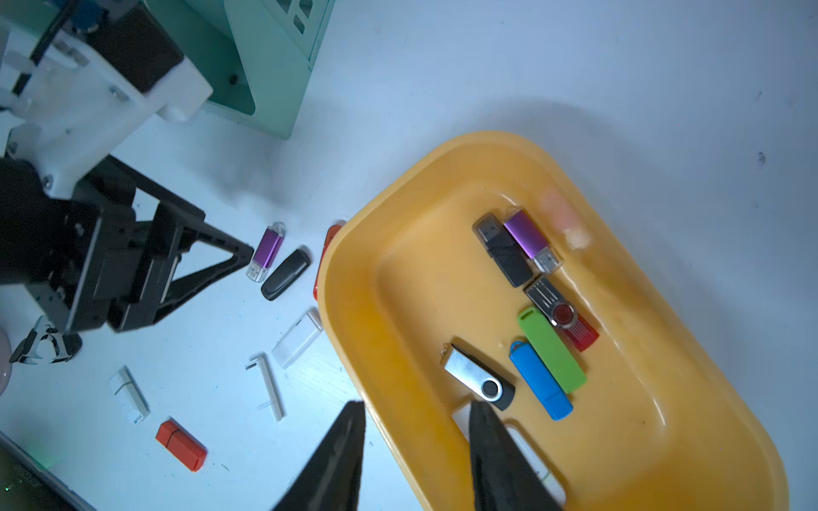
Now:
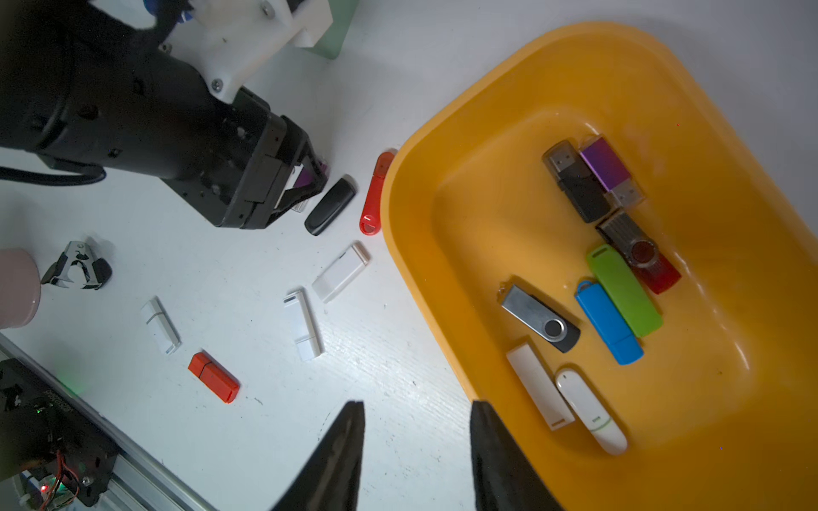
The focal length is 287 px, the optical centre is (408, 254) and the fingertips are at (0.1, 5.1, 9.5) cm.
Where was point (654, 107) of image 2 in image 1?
[551, 193]
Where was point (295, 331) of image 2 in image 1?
[258, 396]
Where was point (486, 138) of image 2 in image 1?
[421, 212]
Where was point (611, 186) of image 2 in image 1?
[532, 253]
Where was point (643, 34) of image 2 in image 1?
[526, 141]
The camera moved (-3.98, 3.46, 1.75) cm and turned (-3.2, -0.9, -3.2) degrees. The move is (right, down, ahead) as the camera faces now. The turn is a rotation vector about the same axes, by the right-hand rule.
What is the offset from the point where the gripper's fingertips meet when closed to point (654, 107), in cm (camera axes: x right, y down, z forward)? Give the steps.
Same point in image 1: (551, 193)
Lens distortion: small
With the camera's turn undone = (551, 193) rotated by (3.2, 0.9, 3.2) degrees = (562, 184)
Shift in x = 562 - 654 = -92 px
Pixels from centre = 562 - 408 = 154 px
Depth = (focal length · move right - pixels from centre · move ahead) / shift = (287 · (-3.98) - 154 · 1.75) / (-92) = (-1142.26 - 269.5) / (-92) = -1411.76 / (-92) = 15.3 cm
Right of the camera ≈ 13.2 cm
Down from the camera ≈ -7.3 cm
Offset = (right, down, depth) - fingertips = (13.2, -7.3, 15.3) - (0.1, 5.1, 9.5) = (13.1, -12.4, 5.8) cm
Between the fingers? no
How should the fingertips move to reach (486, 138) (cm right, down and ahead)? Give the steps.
Same point in image 1: (421, 212)
Lens distortion: small
With the camera's turn undone = (421, 212) rotated by (3.2, 0.9, 3.2) degrees = (428, 196)
Shift in x = 428 - 486 = -58 px
Pixels from centre = 428 - 408 = 20 px
Depth = (focal length · move right - pixels from centre · move ahead) / shift = (287 · (-3.98) - 20 · 1.75) / (-58) = (-1142.26 - 35) / (-58) = -1177.26 / (-58) = 20.3 cm
Right of the camera ≈ 5.5 cm
Down from the camera ≈ -7.7 cm
Offset = (right, down, depth) - fingertips = (5.5, -7.7, 20.3) - (0.1, 5.1, 9.5) = (5.4, -12.8, 10.8) cm
Between the fingers? no
